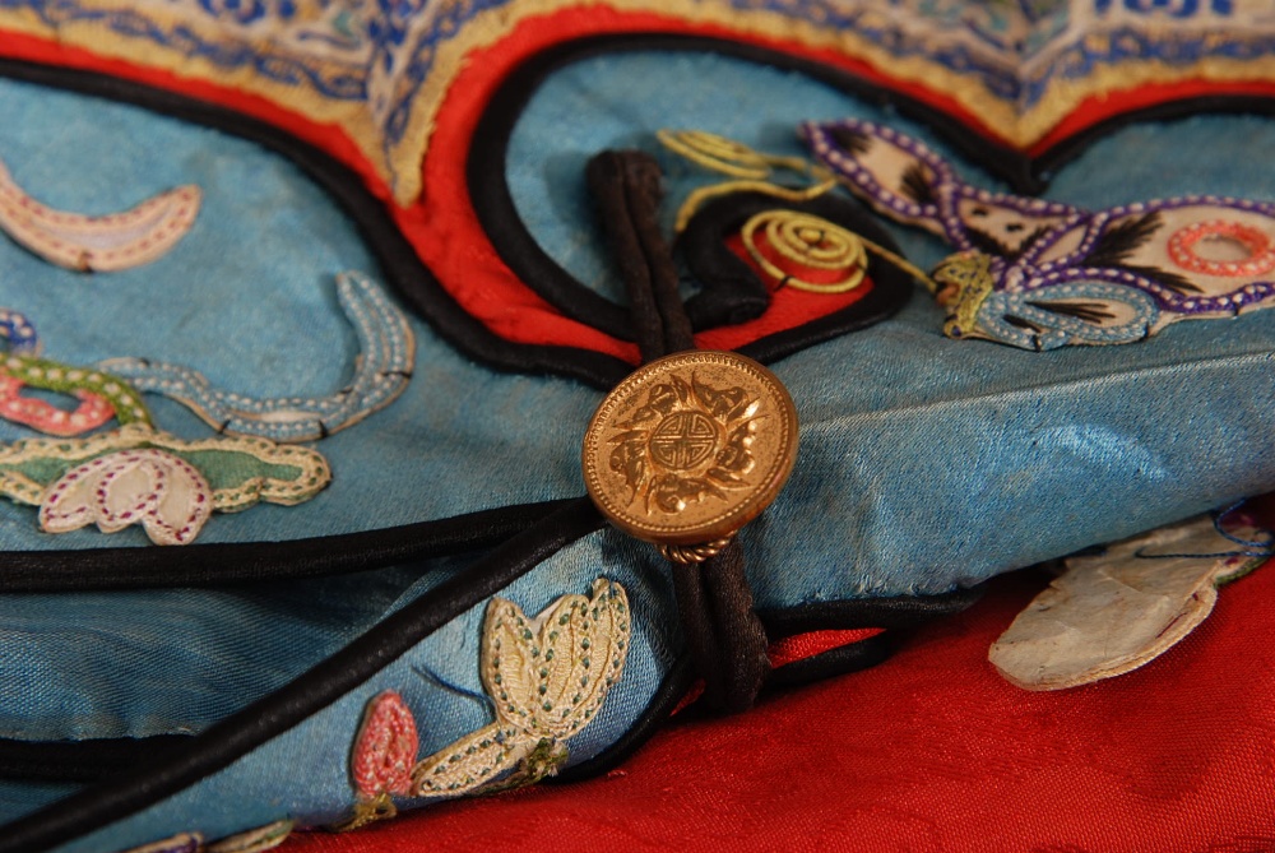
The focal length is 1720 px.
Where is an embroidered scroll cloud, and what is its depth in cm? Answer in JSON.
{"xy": [300, 412], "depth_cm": 18.5}
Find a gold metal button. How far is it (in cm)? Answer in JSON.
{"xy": [691, 449], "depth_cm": 15.1}
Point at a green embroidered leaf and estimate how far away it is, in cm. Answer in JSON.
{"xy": [534, 690], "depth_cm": 15.0}
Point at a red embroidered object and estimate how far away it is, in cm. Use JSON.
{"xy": [384, 747], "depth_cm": 14.6}
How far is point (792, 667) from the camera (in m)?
0.17
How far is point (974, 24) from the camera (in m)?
0.22
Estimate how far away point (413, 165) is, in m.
0.20
